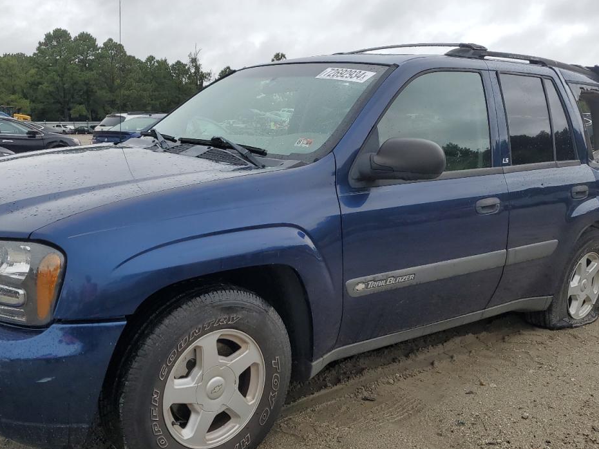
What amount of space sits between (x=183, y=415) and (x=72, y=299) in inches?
26.7

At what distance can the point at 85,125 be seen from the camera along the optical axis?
44244 millimetres

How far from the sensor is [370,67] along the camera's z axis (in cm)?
305

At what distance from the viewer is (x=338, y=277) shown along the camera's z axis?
2.55 meters

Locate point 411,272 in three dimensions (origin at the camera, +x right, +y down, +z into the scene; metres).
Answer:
(0.52, 0.22, 2.84)

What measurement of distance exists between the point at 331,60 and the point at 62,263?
6.29ft

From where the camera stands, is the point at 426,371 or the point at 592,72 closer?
the point at 426,371

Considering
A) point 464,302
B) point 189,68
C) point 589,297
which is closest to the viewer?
point 464,302

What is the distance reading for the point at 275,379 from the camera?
243 cm

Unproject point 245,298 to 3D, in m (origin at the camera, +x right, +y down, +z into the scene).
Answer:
(-0.21, 0.28, 2.29)

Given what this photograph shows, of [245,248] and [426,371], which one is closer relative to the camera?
[245,248]

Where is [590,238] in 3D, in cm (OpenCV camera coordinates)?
(186, 9, 399)

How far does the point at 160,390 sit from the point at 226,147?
3.87ft

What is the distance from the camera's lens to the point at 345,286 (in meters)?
2.59

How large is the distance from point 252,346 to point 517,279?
1.81m

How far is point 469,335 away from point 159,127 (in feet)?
7.70

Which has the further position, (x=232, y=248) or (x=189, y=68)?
(x=189, y=68)

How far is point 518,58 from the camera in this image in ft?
12.5

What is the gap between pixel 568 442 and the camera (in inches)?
107

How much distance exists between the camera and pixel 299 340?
2575 millimetres

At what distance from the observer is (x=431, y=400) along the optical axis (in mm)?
3058

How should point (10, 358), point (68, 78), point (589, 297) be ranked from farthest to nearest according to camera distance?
point (68, 78)
point (589, 297)
point (10, 358)

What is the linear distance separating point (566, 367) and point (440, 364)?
728mm
